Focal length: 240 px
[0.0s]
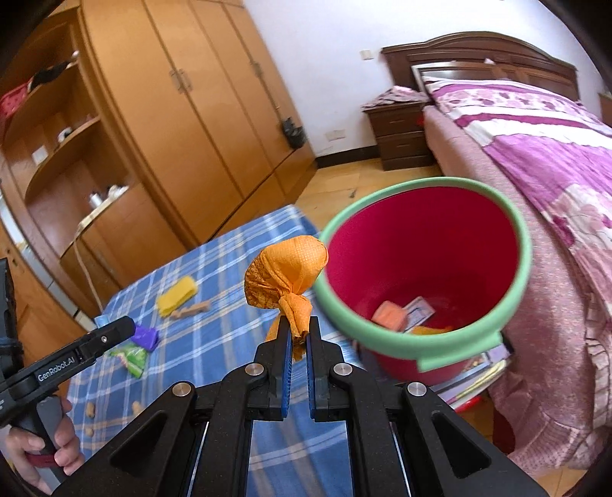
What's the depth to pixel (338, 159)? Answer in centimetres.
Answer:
208.2 cm
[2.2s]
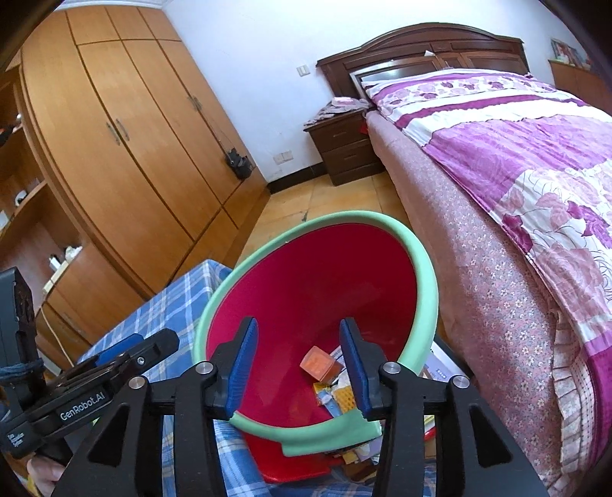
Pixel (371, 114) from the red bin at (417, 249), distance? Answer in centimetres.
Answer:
155.8 cm
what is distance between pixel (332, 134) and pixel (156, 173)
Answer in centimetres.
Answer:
117.8 cm
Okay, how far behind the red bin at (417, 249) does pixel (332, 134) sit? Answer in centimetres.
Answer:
132.4 cm
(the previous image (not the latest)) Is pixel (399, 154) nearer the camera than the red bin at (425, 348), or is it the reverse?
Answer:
The red bin at (425, 348)
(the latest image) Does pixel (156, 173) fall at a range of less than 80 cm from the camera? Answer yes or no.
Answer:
No
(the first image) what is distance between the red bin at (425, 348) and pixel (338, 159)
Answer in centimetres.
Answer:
220.4 cm
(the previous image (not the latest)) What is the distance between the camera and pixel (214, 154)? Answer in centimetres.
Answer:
103.9 cm
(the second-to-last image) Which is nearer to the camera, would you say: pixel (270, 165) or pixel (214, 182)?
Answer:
Pixel (214, 182)
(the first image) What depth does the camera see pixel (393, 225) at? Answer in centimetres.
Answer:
33.3 cm
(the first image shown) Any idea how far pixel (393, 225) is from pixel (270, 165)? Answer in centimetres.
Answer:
132.7 cm
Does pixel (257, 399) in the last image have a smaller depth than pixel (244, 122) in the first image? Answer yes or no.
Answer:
Yes
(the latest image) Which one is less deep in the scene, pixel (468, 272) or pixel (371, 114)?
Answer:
Pixel (468, 272)
